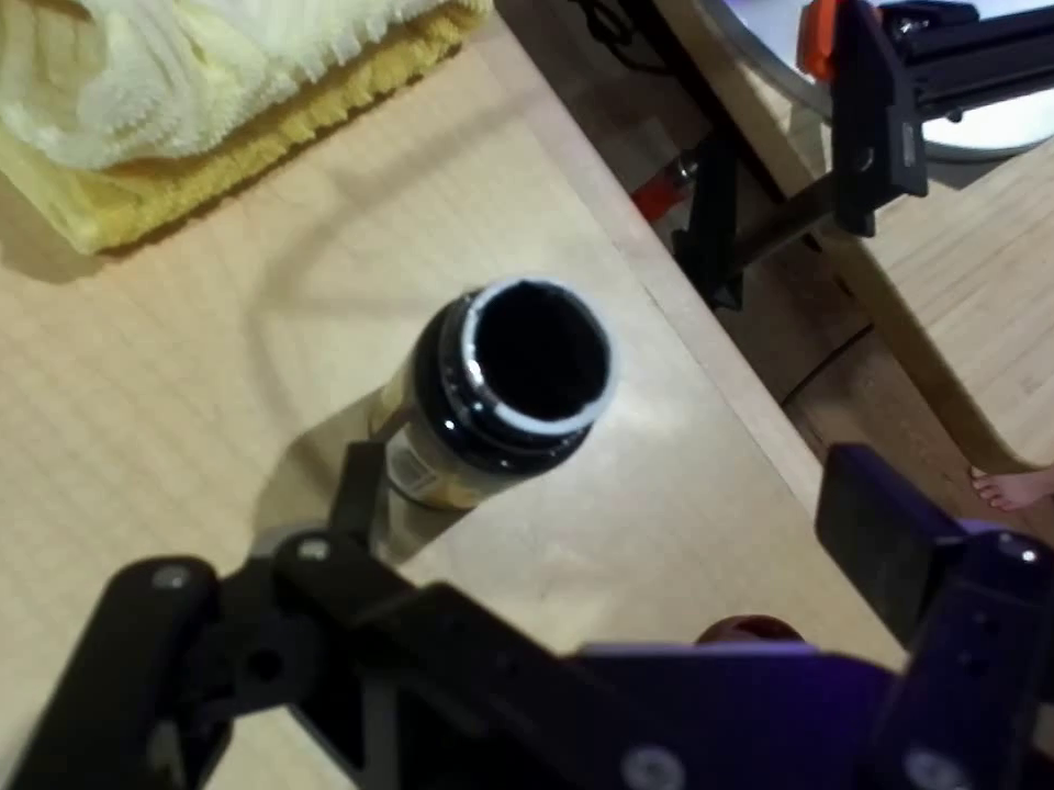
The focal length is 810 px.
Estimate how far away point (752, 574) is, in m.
0.268
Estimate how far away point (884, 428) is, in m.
1.212
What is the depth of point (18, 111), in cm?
20.7
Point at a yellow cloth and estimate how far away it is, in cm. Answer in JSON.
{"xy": [21, 102], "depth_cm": 20.7}
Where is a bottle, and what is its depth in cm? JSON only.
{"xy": [494, 396], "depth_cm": 17.2}
